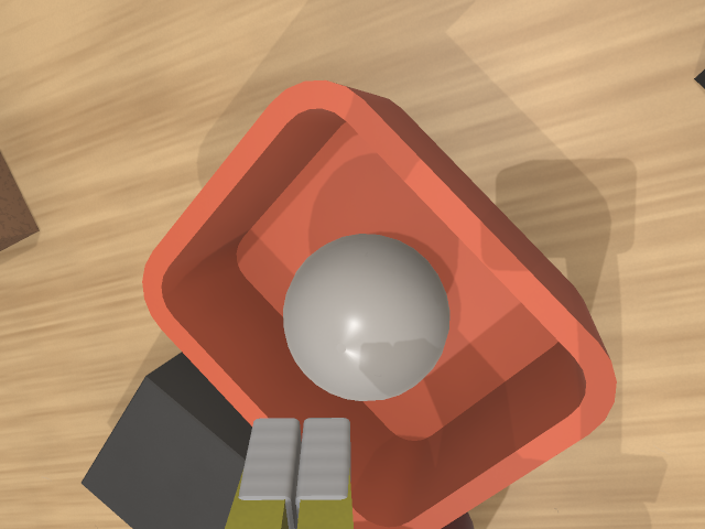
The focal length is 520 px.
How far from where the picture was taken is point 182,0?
20.3 cm

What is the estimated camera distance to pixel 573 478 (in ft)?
0.669

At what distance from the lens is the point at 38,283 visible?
0.259 metres

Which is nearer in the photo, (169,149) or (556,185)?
(556,185)

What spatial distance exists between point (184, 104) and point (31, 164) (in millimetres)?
89

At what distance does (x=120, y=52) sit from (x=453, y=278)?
16.6cm

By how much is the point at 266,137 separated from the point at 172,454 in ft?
0.483

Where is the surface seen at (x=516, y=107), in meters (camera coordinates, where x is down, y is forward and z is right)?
(-0.054, 0.178, 0.056)

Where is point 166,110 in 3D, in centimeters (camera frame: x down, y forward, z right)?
(-6.4, 21.6, -7.8)

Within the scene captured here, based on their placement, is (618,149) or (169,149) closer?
(618,149)

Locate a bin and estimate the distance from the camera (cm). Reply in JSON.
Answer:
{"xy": [492, 344], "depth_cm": 19.7}

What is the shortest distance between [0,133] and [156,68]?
0.093 m

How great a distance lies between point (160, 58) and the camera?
0.693ft

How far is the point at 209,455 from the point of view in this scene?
0.705ft

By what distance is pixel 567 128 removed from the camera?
17.5 centimetres

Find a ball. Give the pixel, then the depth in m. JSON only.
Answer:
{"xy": [366, 317], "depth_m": 0.150}

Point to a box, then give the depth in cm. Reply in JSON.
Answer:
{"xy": [173, 453], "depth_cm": 22.0}

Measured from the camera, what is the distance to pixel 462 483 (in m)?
0.160

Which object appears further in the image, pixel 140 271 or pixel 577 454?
pixel 140 271

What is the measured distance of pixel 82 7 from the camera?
21.6 centimetres
